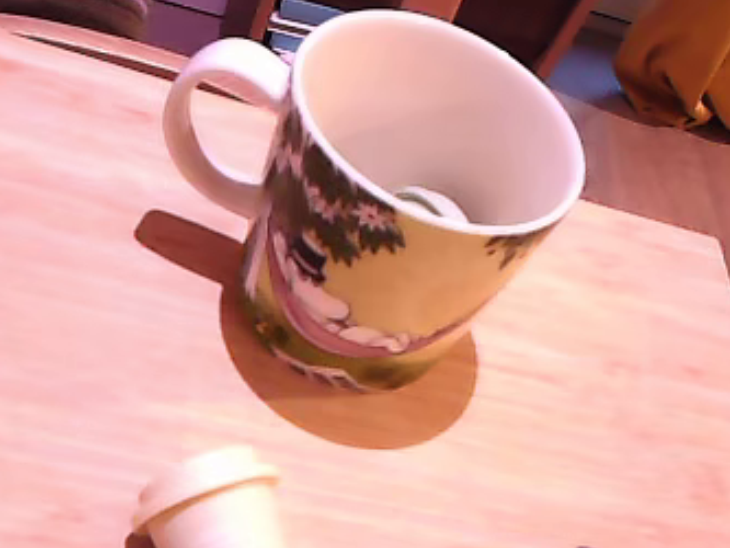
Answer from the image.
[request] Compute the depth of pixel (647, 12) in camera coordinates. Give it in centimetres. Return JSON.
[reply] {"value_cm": 179.3}
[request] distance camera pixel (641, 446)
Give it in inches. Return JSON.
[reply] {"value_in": 12.7}
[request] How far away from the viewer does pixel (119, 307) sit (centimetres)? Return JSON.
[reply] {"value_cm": 28.6}
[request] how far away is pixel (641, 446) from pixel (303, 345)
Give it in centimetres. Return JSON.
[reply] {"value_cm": 12.1}
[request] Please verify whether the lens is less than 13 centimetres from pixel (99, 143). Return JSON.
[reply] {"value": false}
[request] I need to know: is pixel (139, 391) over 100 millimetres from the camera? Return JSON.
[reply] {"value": true}
